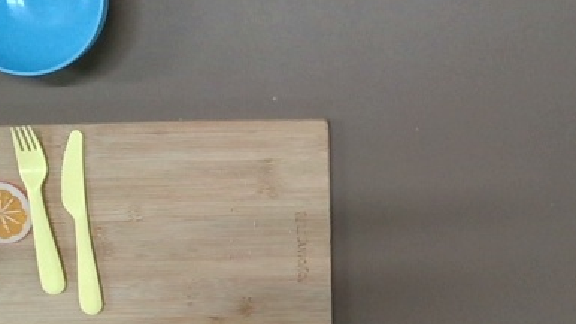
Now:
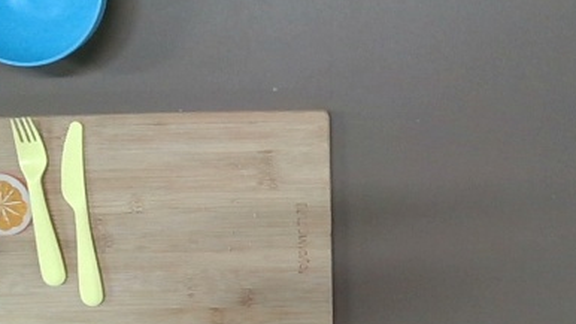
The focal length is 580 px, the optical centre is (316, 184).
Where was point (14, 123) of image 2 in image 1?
[14, 131]
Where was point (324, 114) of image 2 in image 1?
[323, 123]
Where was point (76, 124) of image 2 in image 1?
[77, 133]
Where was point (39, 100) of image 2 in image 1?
[40, 109]
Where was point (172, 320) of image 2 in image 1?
out of view
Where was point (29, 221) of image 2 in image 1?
[28, 230]
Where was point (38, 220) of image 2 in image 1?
[37, 228]
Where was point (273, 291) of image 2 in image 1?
[273, 300]
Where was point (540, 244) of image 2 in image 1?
[539, 252]
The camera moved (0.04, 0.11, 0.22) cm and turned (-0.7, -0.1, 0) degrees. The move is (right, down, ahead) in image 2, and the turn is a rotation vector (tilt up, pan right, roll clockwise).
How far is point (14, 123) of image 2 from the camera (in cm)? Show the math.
Match in image 1: (14, 131)
Lens distortion: small
With the camera's turn undone = (14, 131) rotated by (0.7, 0.1, 0) degrees = (15, 124)
Parallax in x = 15 - 14 = 1 px, too small to triangulate
Depth ≈ 51.7 cm
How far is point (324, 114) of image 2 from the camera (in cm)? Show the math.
Match in image 1: (323, 123)
Lens distortion: small
With the camera's turn undone = (323, 123) rotated by (0.7, 0.1, 0) degrees = (324, 116)
Parallax in y = 116 - 114 = 2 px, too small to triangulate
Depth ≈ 51.7 cm
